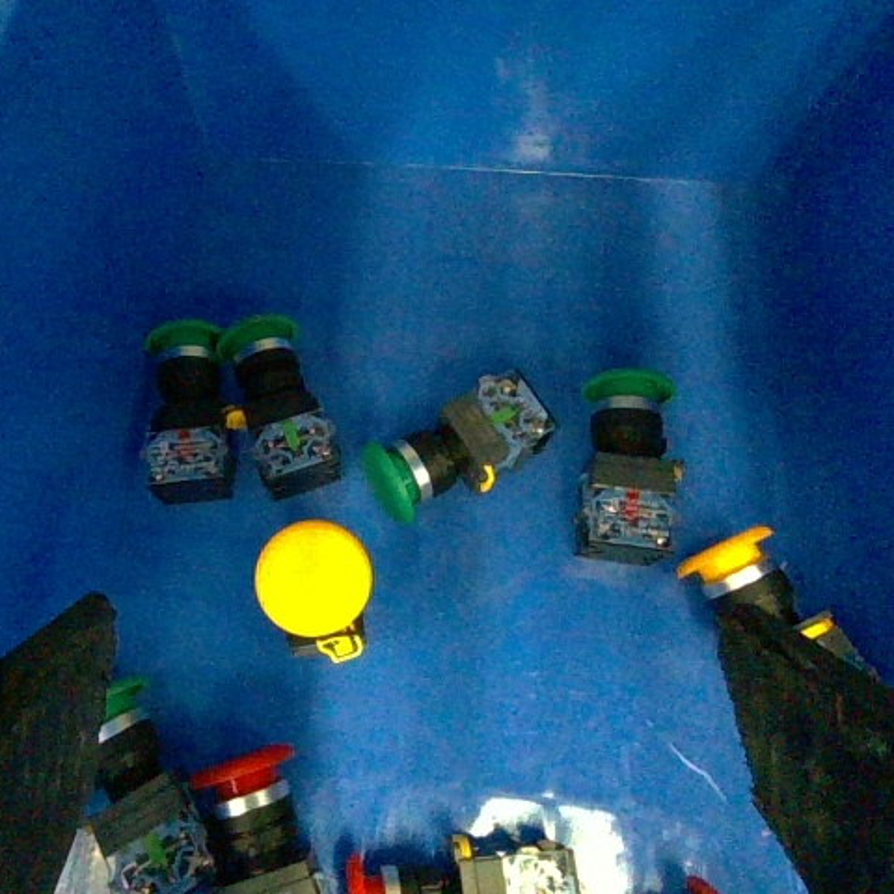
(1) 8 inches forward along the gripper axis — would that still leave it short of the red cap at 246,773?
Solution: no
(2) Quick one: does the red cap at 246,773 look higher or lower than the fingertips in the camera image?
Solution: lower
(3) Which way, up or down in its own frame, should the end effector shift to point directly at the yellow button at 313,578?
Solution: down
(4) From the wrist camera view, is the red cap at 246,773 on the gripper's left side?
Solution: yes
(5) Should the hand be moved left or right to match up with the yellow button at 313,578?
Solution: left
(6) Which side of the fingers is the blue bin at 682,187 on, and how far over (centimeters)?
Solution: 17.6 centimeters to the right
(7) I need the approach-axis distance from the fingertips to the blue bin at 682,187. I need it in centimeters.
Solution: 34.0 centimeters
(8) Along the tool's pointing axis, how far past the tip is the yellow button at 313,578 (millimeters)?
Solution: 111 millimeters
